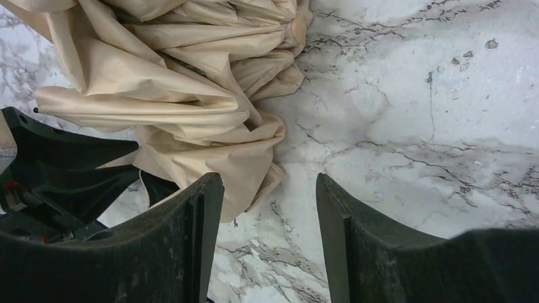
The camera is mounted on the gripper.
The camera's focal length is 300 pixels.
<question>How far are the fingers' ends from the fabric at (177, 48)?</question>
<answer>10.0 cm.</answer>
